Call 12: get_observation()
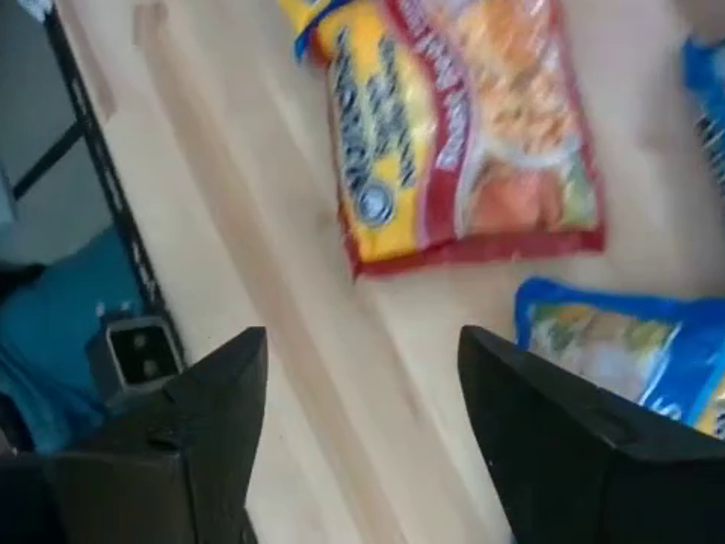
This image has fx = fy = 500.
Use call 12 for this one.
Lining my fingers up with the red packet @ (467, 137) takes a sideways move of 1.9 inches right.
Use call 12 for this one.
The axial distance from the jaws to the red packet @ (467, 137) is 4.9 inches.
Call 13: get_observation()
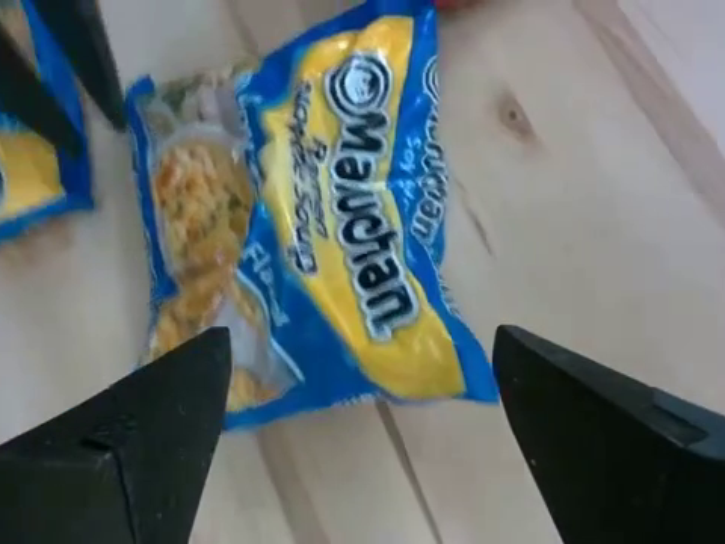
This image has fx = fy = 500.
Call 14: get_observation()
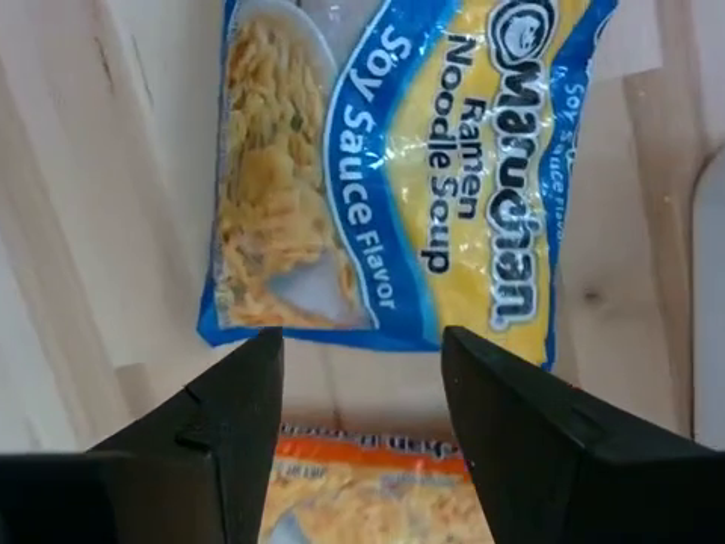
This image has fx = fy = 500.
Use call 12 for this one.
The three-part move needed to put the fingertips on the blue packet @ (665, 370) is 4.2 inches right, 1.5 inches down and 2.1 inches forward.
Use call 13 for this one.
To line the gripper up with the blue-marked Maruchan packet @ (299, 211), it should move 0.7 inches left and 0.9 inches up.
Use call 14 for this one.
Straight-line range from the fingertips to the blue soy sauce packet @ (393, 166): 2.2 inches.
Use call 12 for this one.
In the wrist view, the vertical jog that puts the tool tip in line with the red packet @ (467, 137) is 1.4 inches up.
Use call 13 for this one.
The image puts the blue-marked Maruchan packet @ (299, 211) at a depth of 5.3 inches.
